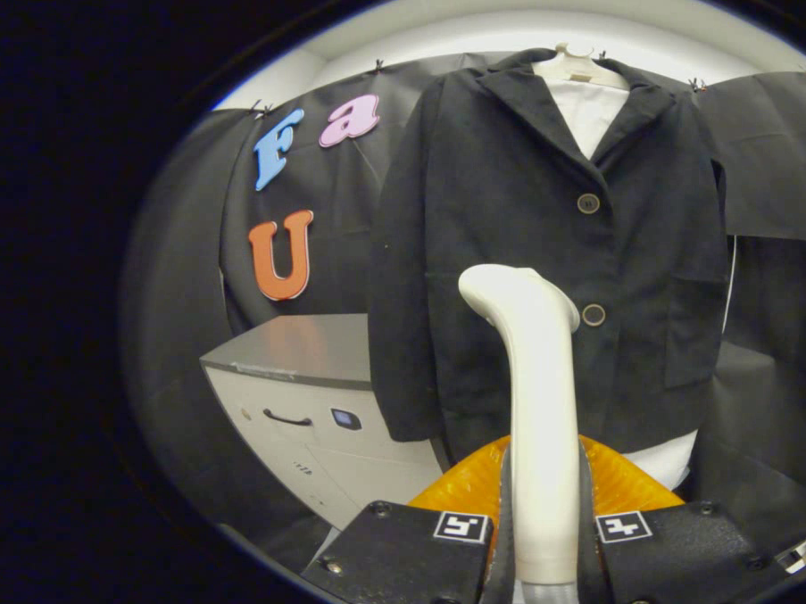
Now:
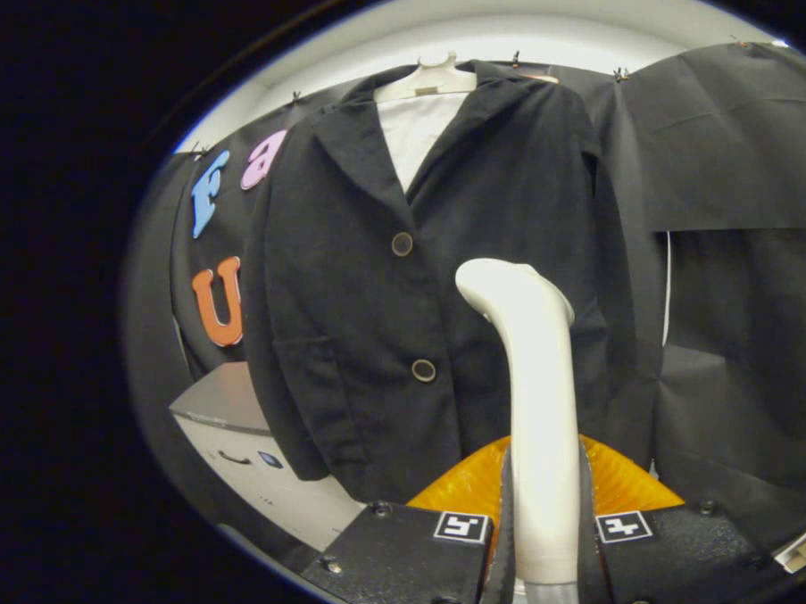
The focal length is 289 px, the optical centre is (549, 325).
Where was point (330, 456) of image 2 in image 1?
[457, 409]
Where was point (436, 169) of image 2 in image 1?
[618, 148]
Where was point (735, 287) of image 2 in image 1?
[791, 293]
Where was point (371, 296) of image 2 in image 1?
[556, 243]
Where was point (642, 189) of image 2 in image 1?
hidden
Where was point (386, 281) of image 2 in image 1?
[572, 232]
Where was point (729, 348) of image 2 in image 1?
[778, 349]
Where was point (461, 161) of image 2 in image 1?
[631, 148]
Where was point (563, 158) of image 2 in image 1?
[700, 162]
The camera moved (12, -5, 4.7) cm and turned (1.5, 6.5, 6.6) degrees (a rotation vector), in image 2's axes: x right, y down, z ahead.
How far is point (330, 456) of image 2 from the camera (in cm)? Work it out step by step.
Same point in image 1: (457, 409)
Lens distortion: too large to triangulate
Depth by eye ≈ 19.8 cm
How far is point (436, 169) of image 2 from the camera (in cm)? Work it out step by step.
Same point in image 1: (618, 148)
Lens distortion: too large to triangulate
Depth by eye ≈ 21.4 cm
